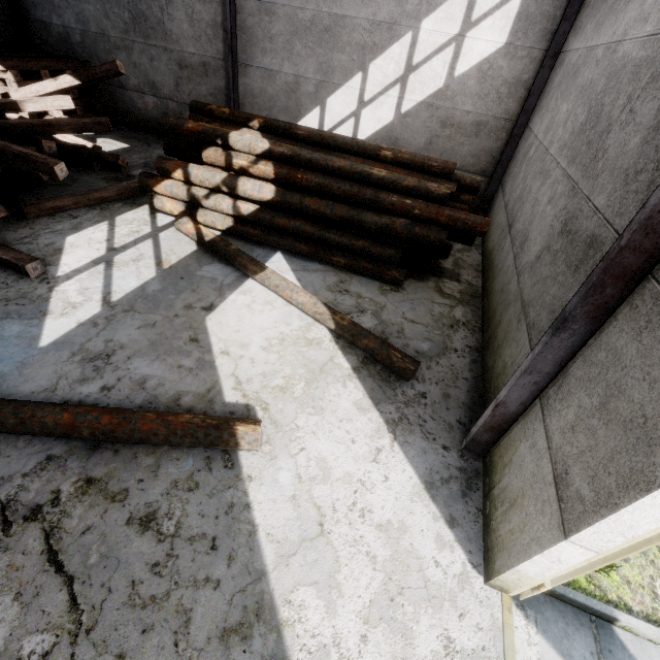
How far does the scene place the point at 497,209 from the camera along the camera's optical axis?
25.9ft

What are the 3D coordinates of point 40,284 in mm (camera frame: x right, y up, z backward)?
(-4379, 695, -4996)

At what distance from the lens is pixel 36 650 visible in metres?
2.24

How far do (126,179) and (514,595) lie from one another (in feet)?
35.0

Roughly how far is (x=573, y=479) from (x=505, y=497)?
949 millimetres

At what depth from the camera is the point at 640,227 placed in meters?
2.08

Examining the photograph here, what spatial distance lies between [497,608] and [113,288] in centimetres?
613

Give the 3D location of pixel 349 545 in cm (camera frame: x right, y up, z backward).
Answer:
(17, -194, -298)

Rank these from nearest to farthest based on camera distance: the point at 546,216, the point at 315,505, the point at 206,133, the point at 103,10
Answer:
1. the point at 315,505
2. the point at 546,216
3. the point at 206,133
4. the point at 103,10

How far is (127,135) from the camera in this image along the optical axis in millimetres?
11117

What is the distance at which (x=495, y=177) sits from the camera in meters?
8.77

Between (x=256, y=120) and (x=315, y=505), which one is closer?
(x=315, y=505)

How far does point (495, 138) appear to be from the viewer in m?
8.41

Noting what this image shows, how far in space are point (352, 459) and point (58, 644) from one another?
8.55ft

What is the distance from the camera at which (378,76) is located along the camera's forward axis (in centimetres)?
848

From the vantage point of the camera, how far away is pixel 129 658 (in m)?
2.28

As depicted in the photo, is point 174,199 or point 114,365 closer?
point 114,365

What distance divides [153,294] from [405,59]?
8.18m

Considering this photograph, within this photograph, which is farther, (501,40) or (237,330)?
(501,40)

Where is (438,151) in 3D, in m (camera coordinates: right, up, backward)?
(2.96, 4.88, -8.99)

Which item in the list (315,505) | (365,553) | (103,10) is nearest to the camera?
(365,553)

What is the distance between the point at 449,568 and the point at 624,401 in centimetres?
207

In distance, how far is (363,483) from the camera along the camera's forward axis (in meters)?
3.42
